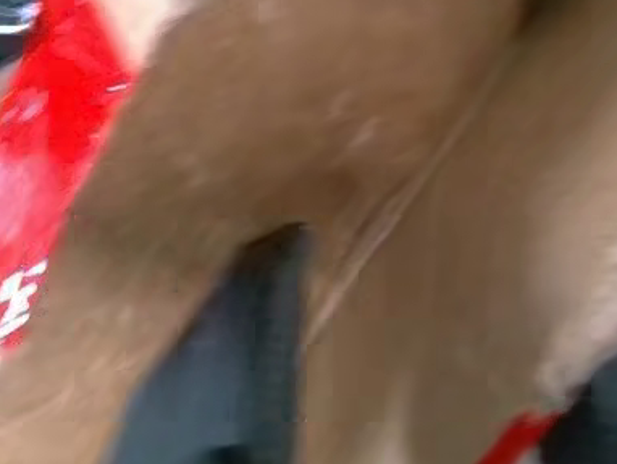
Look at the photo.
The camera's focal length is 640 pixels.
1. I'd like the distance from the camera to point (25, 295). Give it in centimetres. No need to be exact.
9 cm.
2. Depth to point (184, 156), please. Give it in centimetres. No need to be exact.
8 cm.
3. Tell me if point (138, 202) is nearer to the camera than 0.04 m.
No.
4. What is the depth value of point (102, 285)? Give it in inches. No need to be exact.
4 in.
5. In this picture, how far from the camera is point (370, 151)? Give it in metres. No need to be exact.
0.10 m.
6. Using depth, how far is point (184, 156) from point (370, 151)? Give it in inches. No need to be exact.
1 in.
